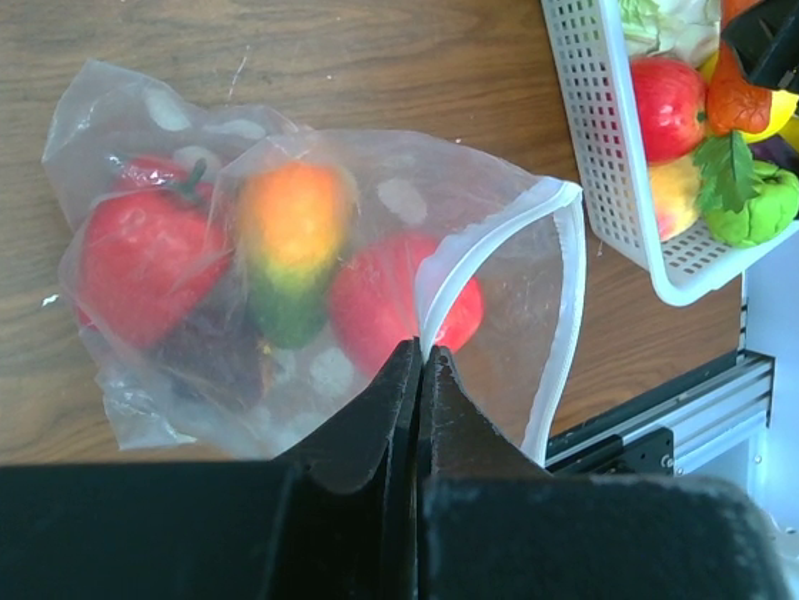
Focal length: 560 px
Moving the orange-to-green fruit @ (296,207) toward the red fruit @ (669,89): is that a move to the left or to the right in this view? right
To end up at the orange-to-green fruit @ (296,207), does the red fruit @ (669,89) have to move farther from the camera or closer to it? closer
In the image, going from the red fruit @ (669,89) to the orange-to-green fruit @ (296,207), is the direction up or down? down
